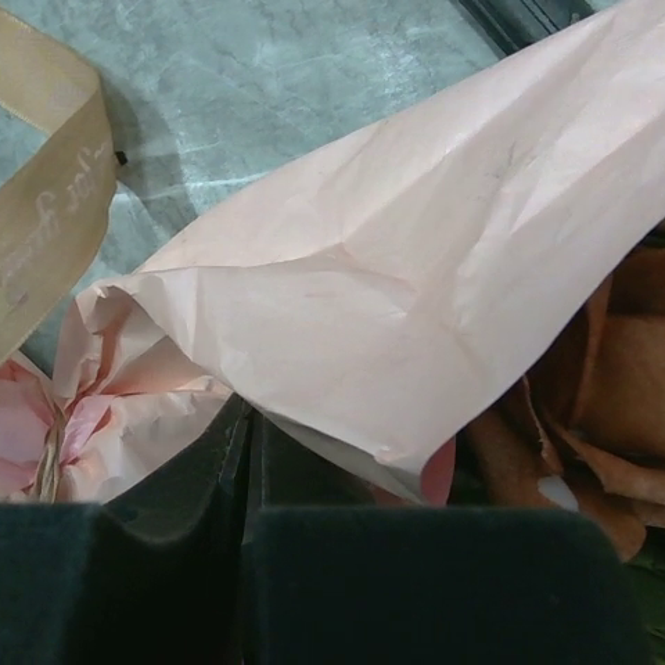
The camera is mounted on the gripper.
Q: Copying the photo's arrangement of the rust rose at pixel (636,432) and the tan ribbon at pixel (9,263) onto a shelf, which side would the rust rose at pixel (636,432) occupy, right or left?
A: right
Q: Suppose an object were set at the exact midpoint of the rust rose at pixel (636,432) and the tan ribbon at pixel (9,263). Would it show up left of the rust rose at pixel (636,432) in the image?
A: yes
